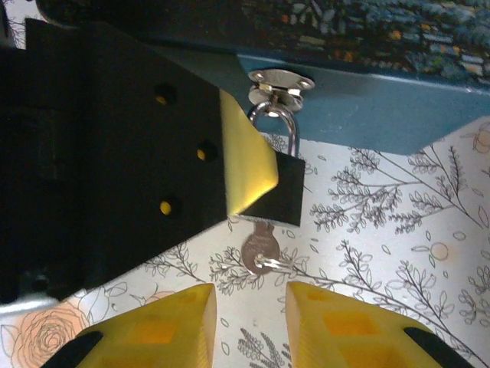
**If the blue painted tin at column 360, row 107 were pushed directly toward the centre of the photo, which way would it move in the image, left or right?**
left

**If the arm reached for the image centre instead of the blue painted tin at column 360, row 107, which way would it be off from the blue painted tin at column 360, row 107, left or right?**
left

